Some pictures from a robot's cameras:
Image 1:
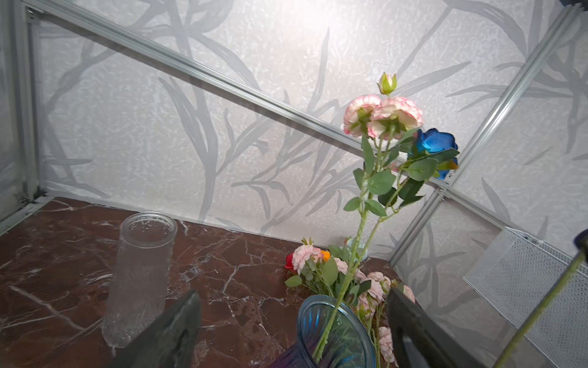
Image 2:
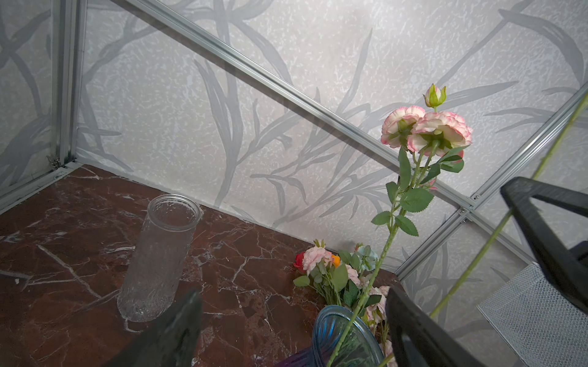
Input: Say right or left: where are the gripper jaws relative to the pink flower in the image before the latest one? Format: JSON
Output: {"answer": "left"}
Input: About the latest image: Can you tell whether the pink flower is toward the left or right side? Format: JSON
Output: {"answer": "right"}
